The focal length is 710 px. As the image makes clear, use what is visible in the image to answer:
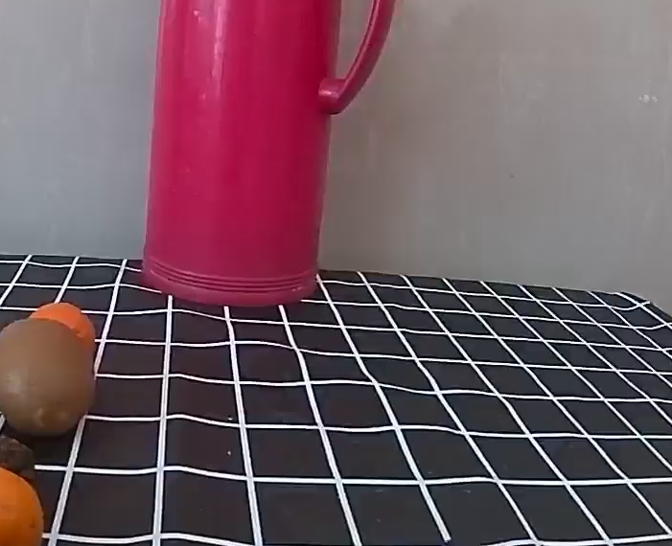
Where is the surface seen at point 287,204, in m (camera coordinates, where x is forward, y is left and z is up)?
(0.488, 0.033, 0.047)

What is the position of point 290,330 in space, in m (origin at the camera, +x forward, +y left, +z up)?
(0.456, 0.029, -0.037)

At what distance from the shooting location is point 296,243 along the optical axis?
502 mm

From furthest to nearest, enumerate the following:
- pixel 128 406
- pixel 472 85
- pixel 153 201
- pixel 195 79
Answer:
1. pixel 472 85
2. pixel 153 201
3. pixel 195 79
4. pixel 128 406

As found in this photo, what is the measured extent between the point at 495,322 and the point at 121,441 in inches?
12.60

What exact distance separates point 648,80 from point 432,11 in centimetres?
22.8

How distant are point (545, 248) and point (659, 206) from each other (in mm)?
139

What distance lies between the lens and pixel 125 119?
1.837 feet

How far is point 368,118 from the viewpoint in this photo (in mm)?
596

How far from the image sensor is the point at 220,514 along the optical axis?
262 mm

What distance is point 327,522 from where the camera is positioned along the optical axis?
269mm

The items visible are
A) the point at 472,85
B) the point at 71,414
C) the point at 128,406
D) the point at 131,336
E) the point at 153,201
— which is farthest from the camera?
the point at 472,85

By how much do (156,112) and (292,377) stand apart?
0.225 m

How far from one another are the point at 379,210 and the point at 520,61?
0.618 feet

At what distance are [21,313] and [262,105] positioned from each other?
0.207 m

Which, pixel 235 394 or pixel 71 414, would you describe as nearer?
pixel 71 414

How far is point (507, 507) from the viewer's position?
0.973 feet

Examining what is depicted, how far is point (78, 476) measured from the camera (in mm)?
270

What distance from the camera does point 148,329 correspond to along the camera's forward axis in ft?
1.393

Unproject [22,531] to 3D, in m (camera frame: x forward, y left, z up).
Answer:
(0.197, 0.097, -0.080)

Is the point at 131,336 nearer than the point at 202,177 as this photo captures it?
Yes

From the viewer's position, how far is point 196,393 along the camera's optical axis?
1.173ft

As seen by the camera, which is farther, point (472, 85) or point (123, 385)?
point (472, 85)
